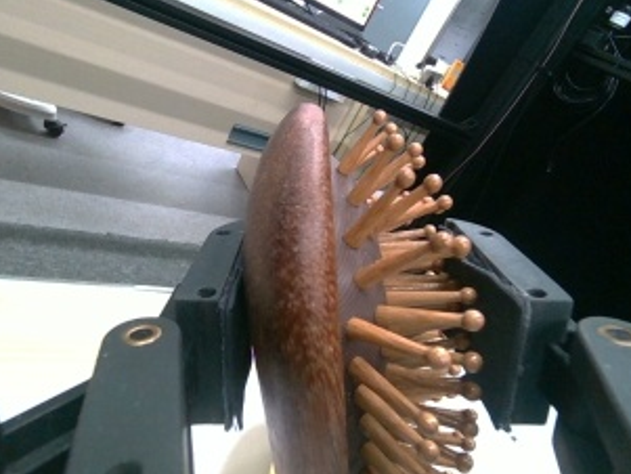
Query: Which of the point at 284,53 and the point at 181,143 is at the greater distance from the camera?
Result: point at 181,143
Query: What's the z-distance of the point at 82,296 from the camera (m)?
Result: 0.32
Query: distance camera the point at 523,227
In m, please.
Result: 1.38
